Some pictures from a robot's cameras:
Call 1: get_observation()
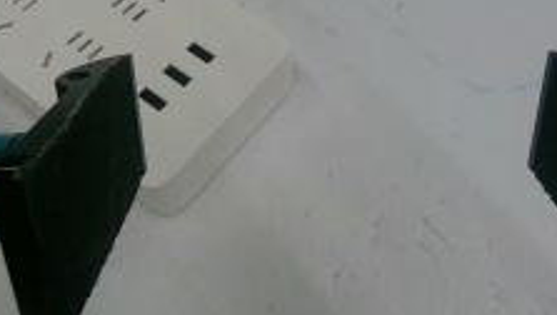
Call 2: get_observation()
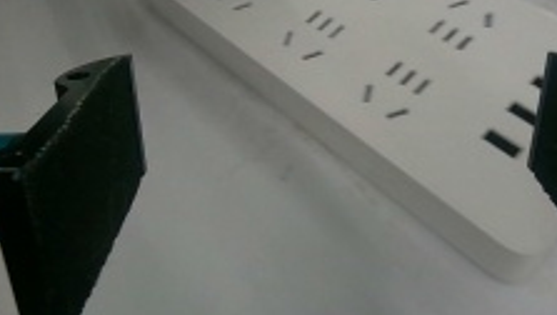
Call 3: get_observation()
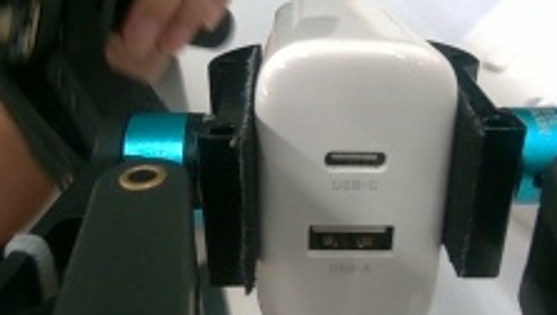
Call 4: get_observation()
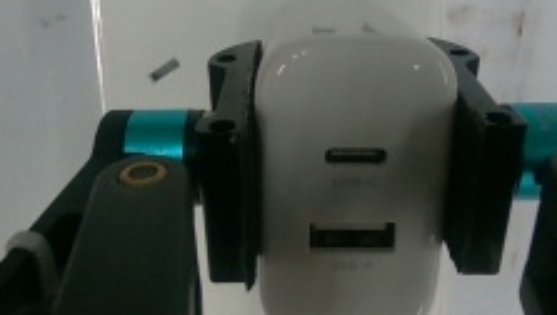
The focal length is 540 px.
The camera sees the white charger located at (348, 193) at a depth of 0.094 m.
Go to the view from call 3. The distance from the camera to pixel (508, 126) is 0.083 m.
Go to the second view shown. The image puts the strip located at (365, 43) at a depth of 0.203 m.
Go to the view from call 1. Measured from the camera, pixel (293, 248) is 0.214 m away.
